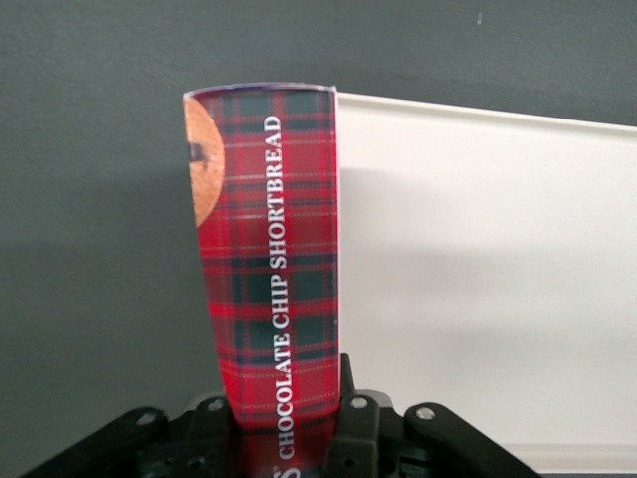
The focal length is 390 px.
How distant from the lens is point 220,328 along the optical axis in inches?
4.07

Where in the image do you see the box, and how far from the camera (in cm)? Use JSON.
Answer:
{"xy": [270, 250], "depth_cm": 9.8}

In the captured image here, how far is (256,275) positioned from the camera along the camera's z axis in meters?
0.098

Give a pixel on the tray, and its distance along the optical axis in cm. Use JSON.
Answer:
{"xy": [478, 280], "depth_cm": 28.6}

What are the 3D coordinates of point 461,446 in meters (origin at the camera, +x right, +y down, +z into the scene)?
(0.034, 0.050, 0.094)

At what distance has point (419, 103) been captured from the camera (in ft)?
0.837

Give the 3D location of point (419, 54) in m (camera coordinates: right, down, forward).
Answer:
(0.064, -0.123, 0.249)

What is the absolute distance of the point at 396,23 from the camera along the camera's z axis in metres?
0.244

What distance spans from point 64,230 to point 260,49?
170 millimetres

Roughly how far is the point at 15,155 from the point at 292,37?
7.26 inches

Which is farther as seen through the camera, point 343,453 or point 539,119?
point 539,119

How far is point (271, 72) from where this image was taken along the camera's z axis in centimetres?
24.1

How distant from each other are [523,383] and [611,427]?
0.318ft

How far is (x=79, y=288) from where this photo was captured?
25.4 centimetres

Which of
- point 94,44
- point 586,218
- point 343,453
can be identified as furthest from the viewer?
point 586,218

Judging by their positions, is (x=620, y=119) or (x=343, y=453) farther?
(x=620, y=119)

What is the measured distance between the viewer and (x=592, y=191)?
283 mm

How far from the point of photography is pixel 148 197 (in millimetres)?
248

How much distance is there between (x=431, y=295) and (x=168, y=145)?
0.207 metres
